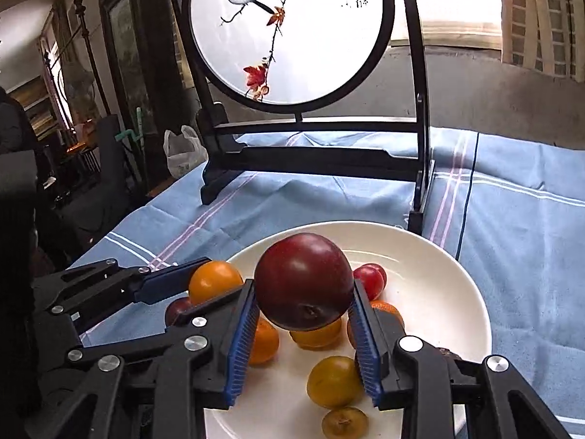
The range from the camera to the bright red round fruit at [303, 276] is 3.9 in.
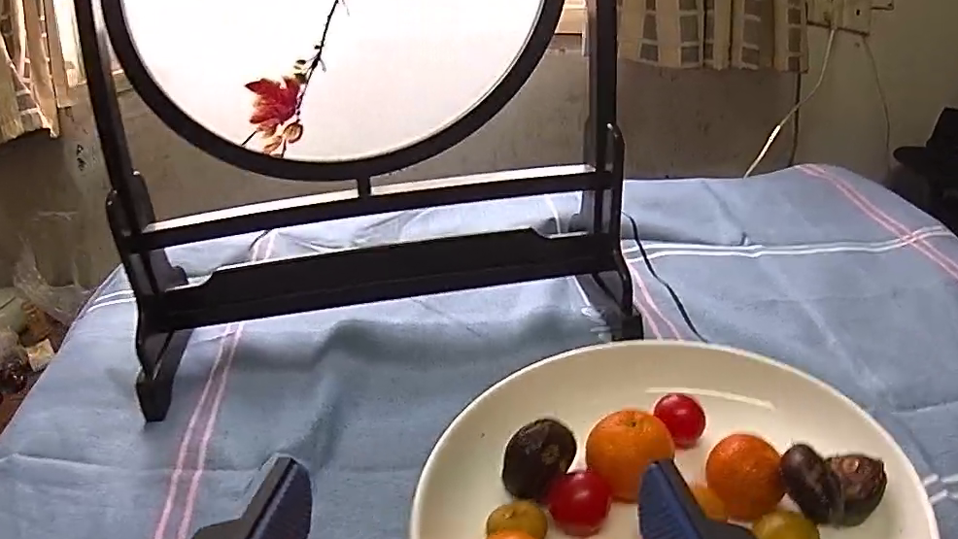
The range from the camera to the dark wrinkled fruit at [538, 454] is 10.5 in.
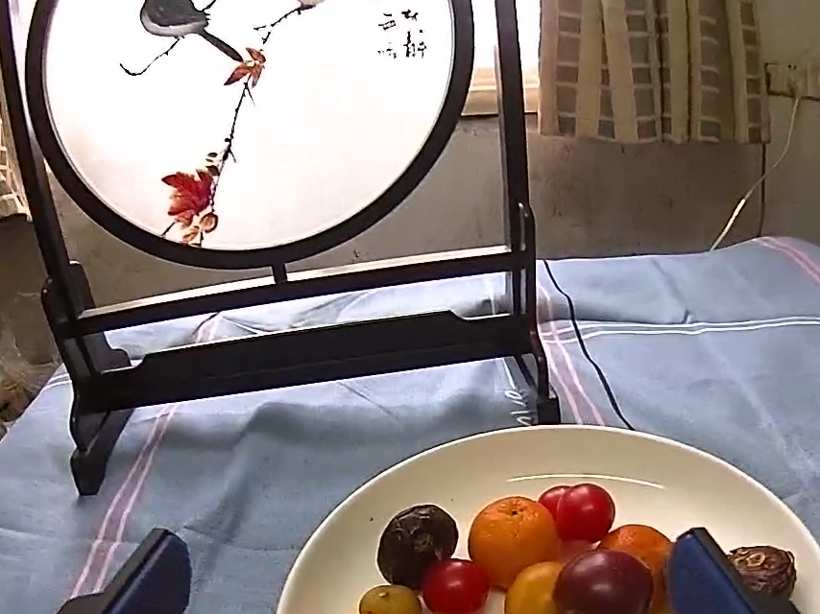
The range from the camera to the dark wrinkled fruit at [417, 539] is 10.2 in.
